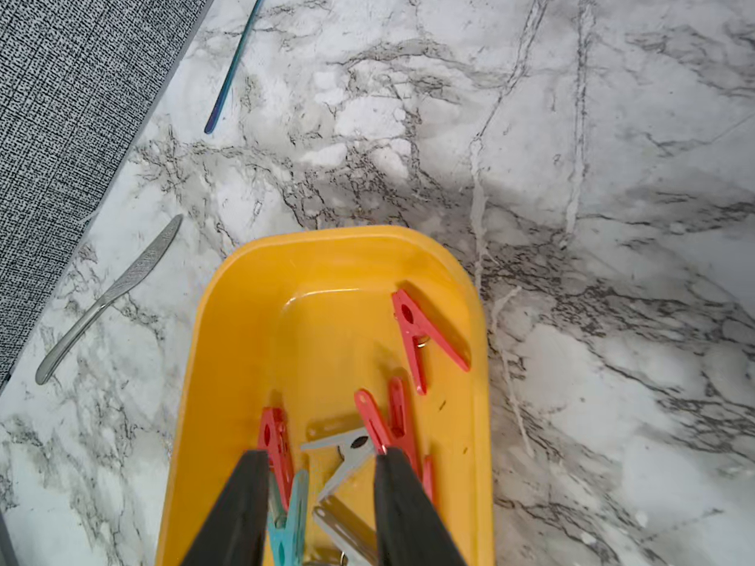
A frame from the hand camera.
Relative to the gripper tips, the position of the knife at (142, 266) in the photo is higher.
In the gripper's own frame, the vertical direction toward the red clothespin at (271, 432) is down.
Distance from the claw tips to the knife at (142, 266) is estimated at 0.34 metres.
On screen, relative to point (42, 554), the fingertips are higher.
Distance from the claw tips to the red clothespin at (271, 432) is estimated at 0.17 metres.
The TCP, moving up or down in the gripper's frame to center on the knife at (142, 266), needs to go 0.10 metres down.
